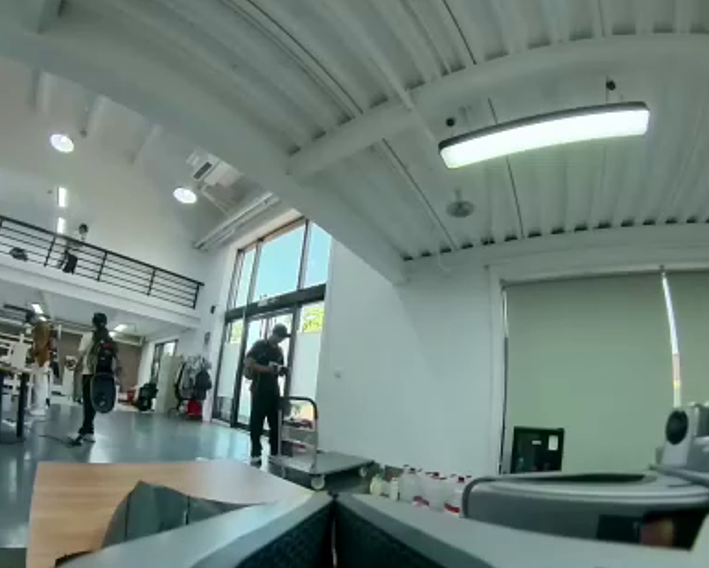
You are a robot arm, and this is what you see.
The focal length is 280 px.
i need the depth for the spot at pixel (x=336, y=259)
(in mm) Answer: 4402mm.
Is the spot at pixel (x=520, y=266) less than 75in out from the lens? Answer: No.
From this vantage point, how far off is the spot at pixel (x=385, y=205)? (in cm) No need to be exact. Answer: 264cm.
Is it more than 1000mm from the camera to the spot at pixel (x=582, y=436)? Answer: Yes.
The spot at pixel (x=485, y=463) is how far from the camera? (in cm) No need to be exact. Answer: 230cm.
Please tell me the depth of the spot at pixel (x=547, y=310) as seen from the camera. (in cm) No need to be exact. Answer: 271cm.
